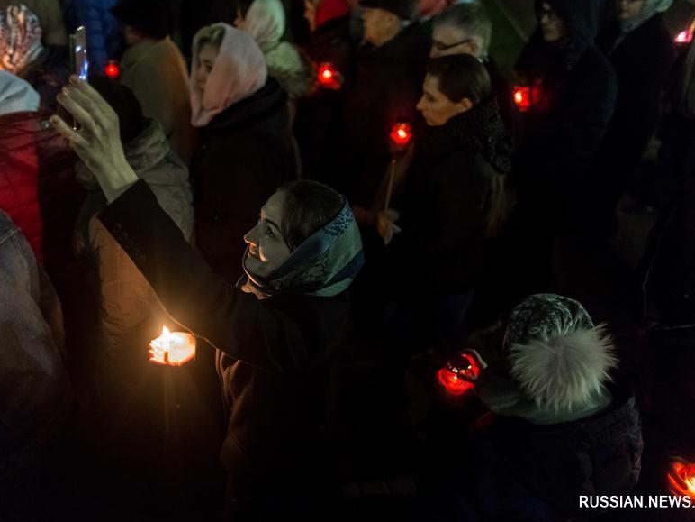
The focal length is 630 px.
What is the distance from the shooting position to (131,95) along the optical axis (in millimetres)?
2824

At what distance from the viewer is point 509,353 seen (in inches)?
83.1

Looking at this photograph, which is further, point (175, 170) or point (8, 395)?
point (175, 170)

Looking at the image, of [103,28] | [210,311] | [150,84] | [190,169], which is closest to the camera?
[210,311]

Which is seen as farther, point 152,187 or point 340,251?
point 152,187

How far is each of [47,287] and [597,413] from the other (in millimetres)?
1963

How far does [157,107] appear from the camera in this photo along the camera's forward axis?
4.12 metres

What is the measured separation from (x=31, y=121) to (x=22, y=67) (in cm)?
150

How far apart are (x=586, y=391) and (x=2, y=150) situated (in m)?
2.57

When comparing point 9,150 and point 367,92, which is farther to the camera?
point 367,92

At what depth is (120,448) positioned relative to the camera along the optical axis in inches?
129

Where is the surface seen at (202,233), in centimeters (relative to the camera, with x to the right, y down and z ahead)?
(-80, -15, 343)

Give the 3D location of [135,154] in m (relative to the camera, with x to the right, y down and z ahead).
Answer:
(-0.88, -0.44, 2.60)

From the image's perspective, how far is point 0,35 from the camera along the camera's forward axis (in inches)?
156

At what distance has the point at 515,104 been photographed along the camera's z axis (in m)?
3.79

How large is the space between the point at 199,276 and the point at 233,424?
0.71 metres

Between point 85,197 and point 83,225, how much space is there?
530 millimetres

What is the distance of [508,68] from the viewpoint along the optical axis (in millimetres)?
8373

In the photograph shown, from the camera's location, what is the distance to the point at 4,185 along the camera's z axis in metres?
2.74

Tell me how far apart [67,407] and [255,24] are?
3148mm

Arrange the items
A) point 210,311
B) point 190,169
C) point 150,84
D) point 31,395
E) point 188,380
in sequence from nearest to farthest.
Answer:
1. point 210,311
2. point 31,395
3. point 188,380
4. point 190,169
5. point 150,84

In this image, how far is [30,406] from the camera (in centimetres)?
208

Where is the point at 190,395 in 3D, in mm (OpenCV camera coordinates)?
(-690, 589, 2745)
